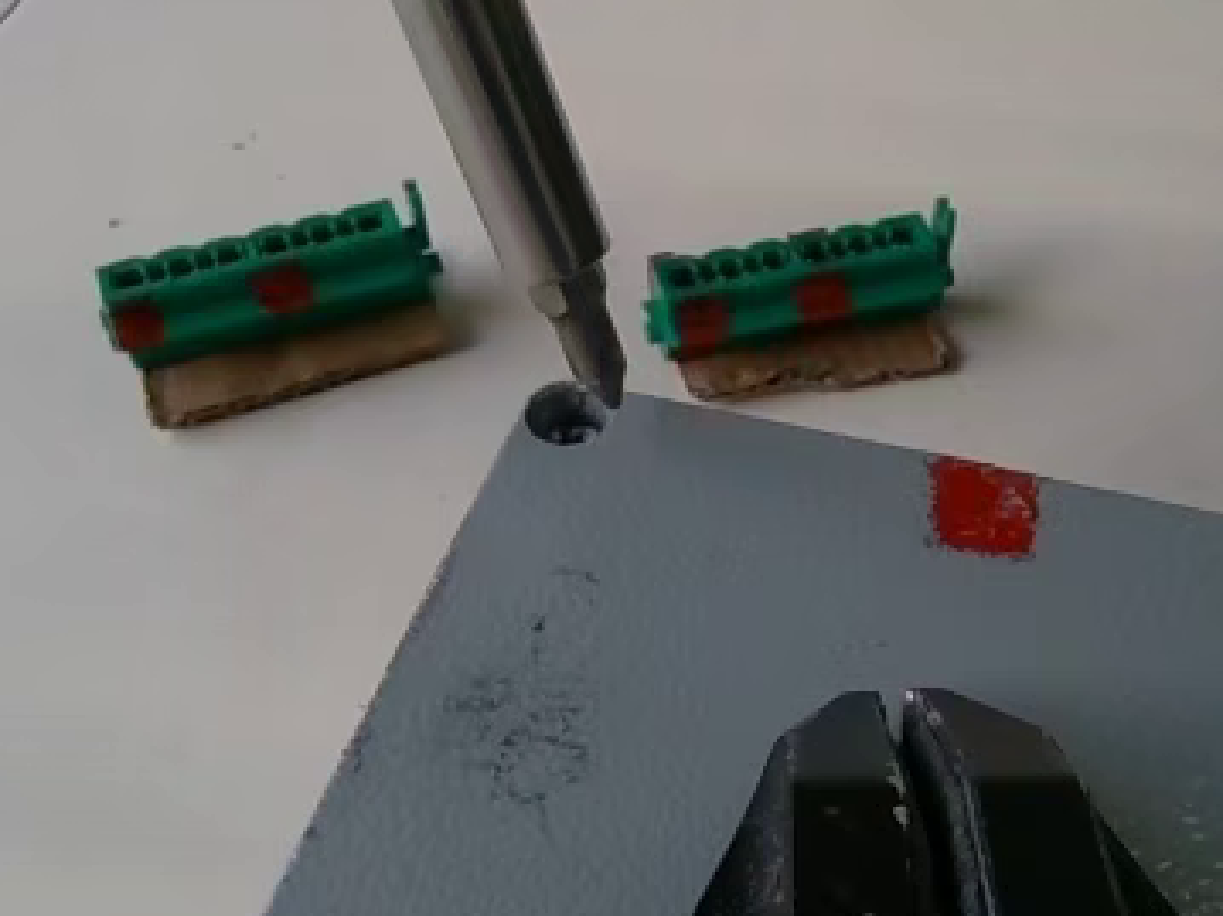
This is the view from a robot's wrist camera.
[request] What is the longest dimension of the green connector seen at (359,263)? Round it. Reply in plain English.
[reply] Measured end to end, the green connector seen at (359,263) is approximately 5 centimeters.
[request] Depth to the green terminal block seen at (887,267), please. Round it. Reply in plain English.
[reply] The photo places the green terminal block seen at (887,267) at a depth of 20 centimeters.
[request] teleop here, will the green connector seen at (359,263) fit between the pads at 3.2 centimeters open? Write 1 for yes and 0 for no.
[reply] 1
